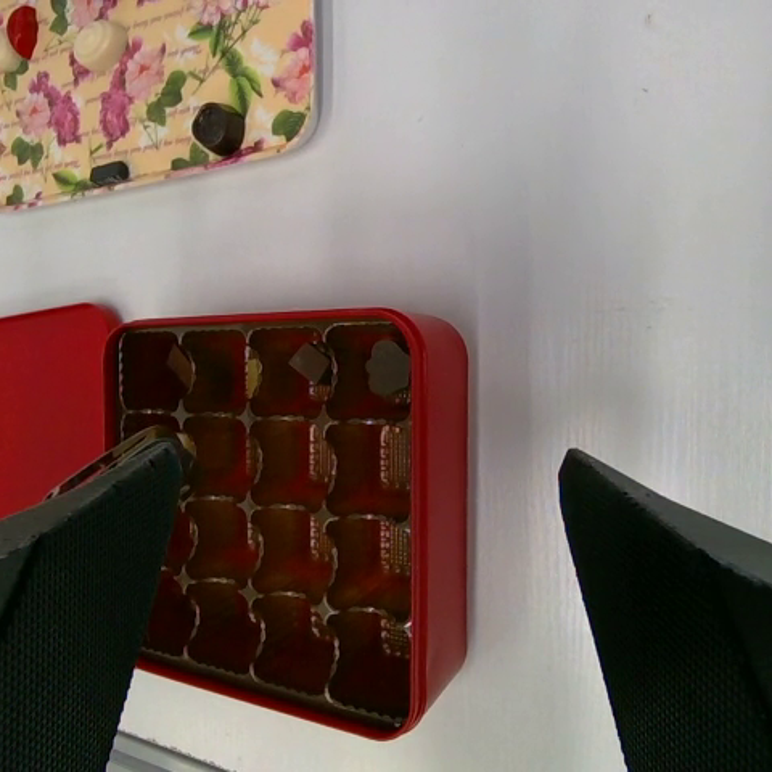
1. Where, left or right, would the red box located at (39, 406) be in a top-bottom flipped copy of the picture?
A) left B) right
A
2. Scanning the picture left to right like English text, which would you reach first, the brown insert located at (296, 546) or the red lid?
A) the red lid B) the brown insert
A
3. Which sideways nudge to the brown insert is the risky one with the red lid nearby, right or left from the camera's view?
A) left B) right
A
4. If this photo were placed immediately to the left of another photo, would the flowered tray located at (49, 121) be closer to the join than to this photo's outer edge?
A) no B) yes
A
